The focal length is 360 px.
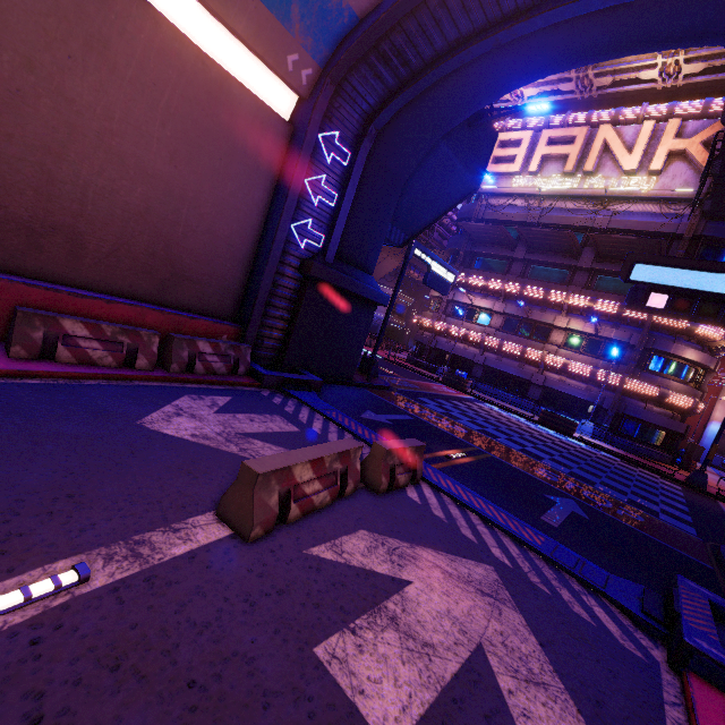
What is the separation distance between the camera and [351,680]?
305cm

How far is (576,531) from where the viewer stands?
7.92 metres

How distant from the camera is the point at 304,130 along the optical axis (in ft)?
35.3

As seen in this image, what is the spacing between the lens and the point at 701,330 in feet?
74.9

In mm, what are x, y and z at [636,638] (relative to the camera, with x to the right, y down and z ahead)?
(3717, 3748, 4926)

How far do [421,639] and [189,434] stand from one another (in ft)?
15.6

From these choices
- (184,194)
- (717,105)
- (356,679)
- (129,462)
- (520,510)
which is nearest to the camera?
(356,679)

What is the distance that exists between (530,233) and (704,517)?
20.5 m

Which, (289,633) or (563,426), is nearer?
(289,633)

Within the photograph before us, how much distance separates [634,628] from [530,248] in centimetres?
2949

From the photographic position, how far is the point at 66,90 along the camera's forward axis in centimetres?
716

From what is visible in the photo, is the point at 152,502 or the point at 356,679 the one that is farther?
the point at 152,502

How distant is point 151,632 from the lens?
288cm

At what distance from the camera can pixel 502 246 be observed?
31156mm

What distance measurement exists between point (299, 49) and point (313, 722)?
1338 cm

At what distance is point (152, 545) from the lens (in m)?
3.73

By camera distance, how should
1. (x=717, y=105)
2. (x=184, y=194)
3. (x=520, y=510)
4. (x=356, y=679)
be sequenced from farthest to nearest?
1. (x=717, y=105)
2. (x=184, y=194)
3. (x=520, y=510)
4. (x=356, y=679)

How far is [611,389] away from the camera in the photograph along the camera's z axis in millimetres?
25203

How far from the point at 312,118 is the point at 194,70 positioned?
3.21m

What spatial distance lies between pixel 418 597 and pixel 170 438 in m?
4.45

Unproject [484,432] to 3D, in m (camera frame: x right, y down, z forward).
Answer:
(5.18, 2.96, 15.41)

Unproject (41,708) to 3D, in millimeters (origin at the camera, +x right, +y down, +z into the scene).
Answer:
(-1974, 2128, 2229)

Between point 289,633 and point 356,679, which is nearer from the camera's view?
point 356,679
